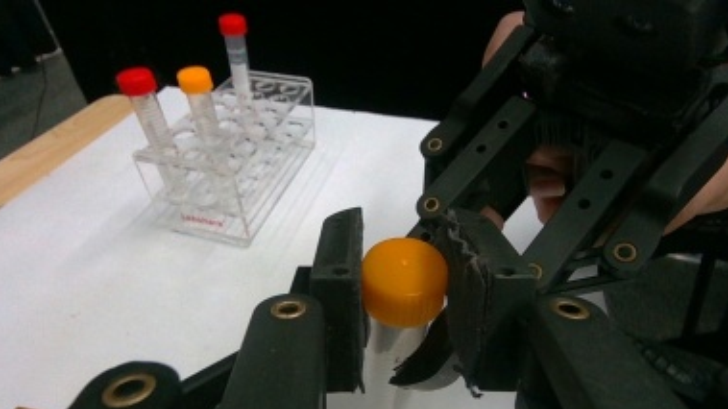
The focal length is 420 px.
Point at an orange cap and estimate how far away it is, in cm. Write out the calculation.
Position in the image: (402, 264)
Endpoints: (404, 239), (404, 327)
Span in pixels = 327 - 239 = 88 px
Real span ~ 2.0 cm
Distance from the camera = focal length * real span / span in pixels = 420 * 2.0 / 88 = 9.5 cm
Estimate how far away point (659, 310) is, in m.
1.043
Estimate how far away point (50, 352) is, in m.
0.262
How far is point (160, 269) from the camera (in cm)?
31.3
